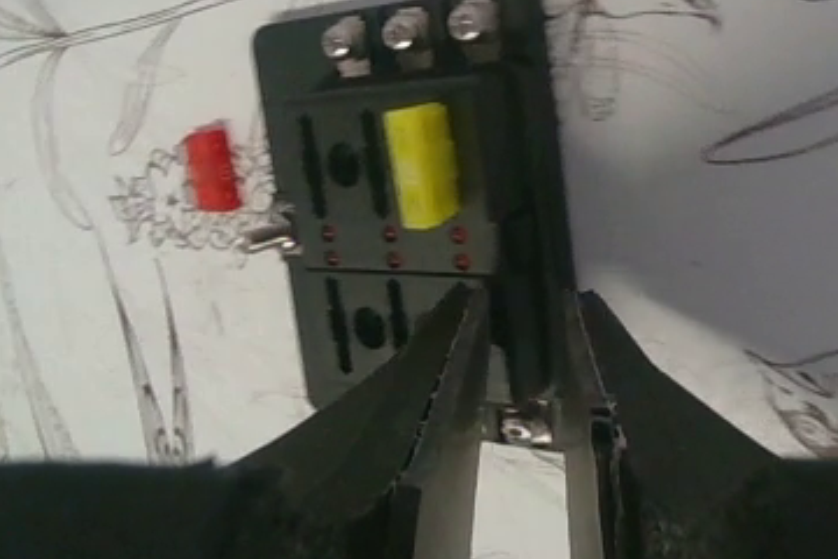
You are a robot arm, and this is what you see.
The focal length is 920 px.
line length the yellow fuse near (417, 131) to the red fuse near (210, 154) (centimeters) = 8.8
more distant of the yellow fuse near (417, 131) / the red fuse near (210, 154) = red fuse
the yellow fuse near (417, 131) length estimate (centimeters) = 1.9
